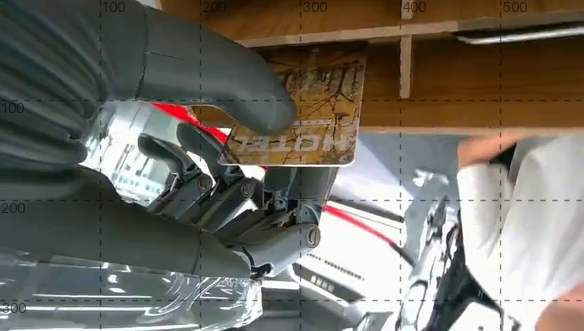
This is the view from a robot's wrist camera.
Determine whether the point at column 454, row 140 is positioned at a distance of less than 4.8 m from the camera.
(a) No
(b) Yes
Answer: b
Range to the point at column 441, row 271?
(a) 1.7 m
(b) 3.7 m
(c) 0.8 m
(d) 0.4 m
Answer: a
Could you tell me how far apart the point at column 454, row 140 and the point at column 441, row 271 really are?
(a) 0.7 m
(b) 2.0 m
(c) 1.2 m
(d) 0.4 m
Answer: c
